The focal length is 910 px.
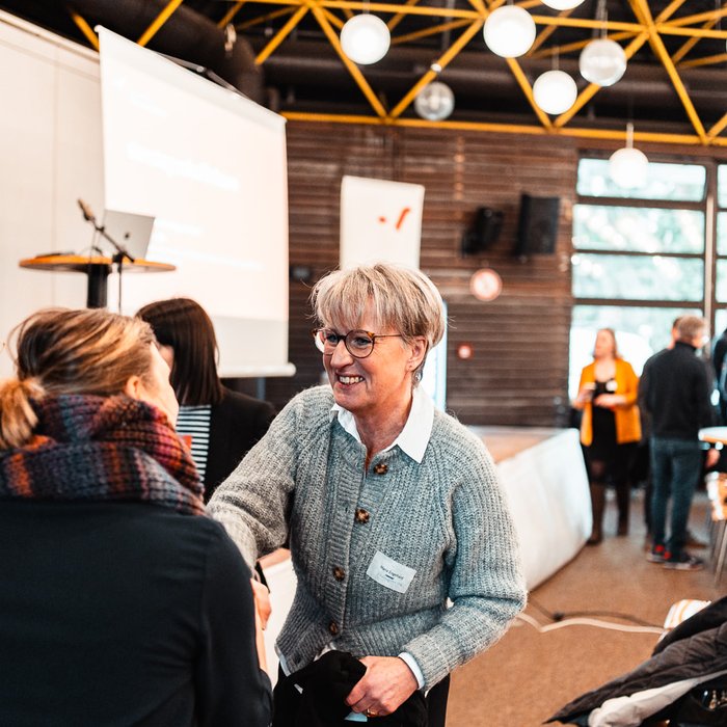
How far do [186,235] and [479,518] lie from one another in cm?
443

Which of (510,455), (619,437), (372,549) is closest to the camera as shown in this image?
(372,549)

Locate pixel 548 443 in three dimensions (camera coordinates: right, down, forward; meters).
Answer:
(1.32, 0.57, 6.43)

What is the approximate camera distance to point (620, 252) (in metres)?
10.2

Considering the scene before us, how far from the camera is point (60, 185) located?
5605mm

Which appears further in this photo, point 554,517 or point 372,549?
point 554,517

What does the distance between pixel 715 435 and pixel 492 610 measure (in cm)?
446

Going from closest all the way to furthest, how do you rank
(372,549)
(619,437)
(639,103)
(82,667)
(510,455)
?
1. (82,667)
2. (372,549)
3. (510,455)
4. (619,437)
5. (639,103)

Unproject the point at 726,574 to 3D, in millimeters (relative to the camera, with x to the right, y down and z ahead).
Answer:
(2425, 1412, 6051)

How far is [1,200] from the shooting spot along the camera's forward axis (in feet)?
16.9

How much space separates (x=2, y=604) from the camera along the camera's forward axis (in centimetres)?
109

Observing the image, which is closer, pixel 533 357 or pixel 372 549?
pixel 372 549

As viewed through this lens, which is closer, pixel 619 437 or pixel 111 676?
pixel 111 676

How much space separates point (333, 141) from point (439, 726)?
28.0ft

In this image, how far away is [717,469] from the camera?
693cm

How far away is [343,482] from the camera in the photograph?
1.65 m

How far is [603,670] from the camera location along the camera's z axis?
163 inches

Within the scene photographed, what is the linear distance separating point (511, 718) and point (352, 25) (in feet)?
14.4

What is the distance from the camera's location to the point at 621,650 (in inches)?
175

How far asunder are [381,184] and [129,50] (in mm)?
3577

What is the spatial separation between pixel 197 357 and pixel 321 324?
2.82 feet

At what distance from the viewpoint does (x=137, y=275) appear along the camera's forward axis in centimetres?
527

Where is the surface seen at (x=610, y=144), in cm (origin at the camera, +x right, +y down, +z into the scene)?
(273, -242, 1003)
